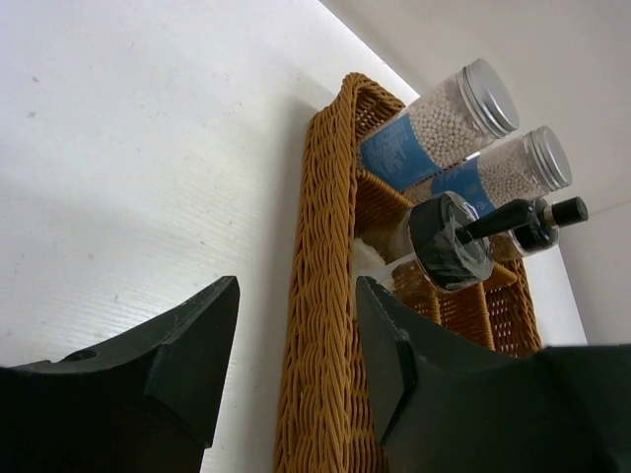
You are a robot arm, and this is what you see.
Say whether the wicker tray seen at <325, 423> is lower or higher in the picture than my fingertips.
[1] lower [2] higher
[1]
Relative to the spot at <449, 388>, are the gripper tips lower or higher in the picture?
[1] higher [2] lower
[1]
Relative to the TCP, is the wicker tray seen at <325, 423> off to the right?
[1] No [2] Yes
[2]
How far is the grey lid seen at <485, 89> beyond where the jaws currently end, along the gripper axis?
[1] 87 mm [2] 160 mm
[2]
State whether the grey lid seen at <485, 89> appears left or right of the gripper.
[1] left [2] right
[2]
